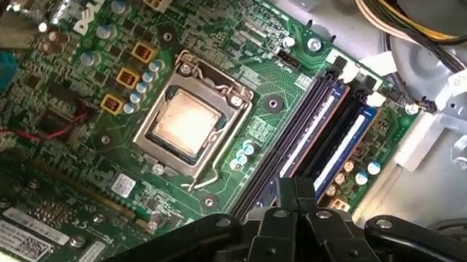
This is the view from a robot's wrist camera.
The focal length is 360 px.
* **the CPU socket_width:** 5.1 centimeters.
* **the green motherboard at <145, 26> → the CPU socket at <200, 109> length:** 5.9 centimeters.
